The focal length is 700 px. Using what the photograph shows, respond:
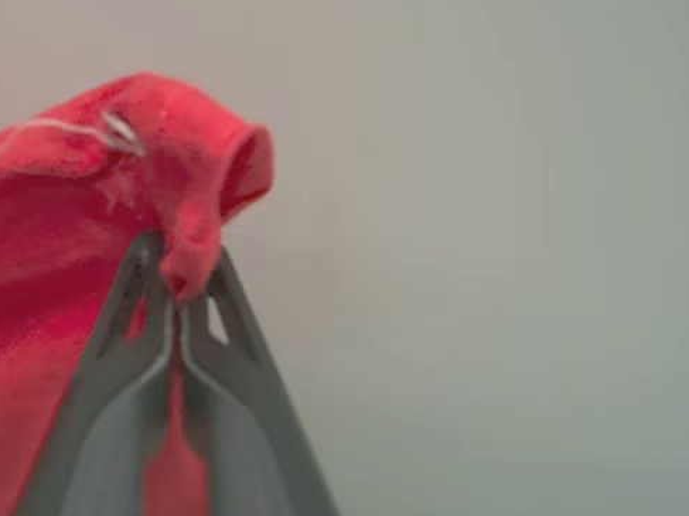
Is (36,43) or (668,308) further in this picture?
(668,308)

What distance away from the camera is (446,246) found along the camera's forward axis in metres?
0.29

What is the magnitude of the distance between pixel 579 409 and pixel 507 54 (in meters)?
0.16

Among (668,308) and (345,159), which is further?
(668,308)

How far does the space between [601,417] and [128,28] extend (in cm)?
25.3

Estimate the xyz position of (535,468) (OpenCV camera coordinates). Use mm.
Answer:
(82, 94, 358)

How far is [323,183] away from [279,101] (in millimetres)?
37

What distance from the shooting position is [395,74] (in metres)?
0.24

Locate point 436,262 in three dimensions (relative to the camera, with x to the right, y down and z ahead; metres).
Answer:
(0.034, 0.001, 0.291)

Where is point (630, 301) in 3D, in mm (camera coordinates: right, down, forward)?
(103, 15, 298)

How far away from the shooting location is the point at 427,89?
0.25 meters

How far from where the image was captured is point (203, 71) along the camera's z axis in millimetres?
245

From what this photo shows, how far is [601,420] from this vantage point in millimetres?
336

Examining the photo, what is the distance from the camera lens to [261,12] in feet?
0.76

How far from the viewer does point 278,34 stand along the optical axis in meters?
0.24

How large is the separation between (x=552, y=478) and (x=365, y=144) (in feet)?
0.63

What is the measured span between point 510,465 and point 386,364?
8.0 centimetres

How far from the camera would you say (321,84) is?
0.25 meters

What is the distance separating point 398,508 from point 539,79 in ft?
0.77

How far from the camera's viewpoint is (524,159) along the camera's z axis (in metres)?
0.26
